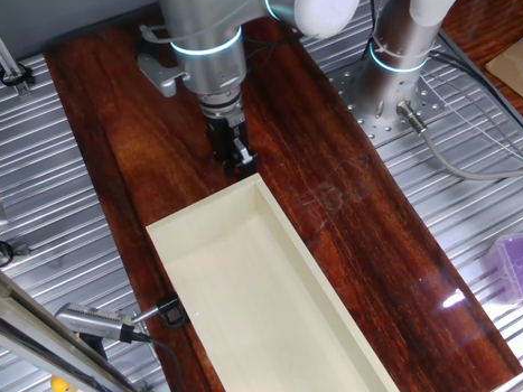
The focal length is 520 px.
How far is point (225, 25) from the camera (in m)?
0.679
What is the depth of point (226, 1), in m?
0.655
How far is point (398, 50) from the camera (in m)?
1.033
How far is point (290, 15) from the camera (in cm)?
63.9
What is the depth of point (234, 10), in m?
0.686
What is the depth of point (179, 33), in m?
0.678
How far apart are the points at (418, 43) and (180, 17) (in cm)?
54.1
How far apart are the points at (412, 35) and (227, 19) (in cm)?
46.1
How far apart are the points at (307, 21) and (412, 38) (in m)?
0.447
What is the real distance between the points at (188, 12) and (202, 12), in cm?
1.7
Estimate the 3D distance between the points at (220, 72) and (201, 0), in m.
0.109
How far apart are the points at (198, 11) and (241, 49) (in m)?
0.103
